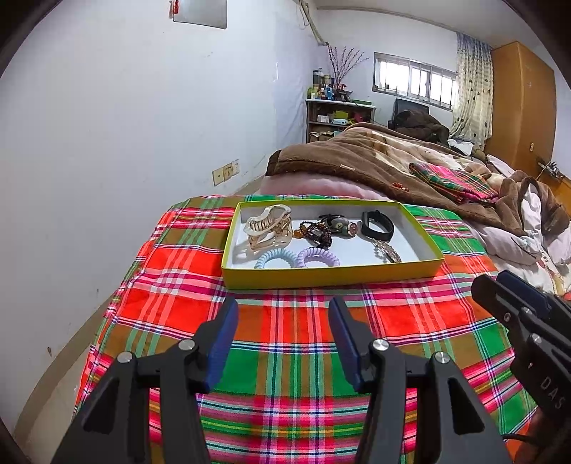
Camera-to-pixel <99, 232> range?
62 cm

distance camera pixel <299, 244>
30 cm

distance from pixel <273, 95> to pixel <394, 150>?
112 cm

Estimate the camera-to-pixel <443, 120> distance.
171 cm

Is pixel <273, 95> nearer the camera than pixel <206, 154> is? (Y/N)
N

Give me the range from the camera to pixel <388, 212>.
35 cm

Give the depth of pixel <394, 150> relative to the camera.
82 cm

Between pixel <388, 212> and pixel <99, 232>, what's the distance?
93 cm

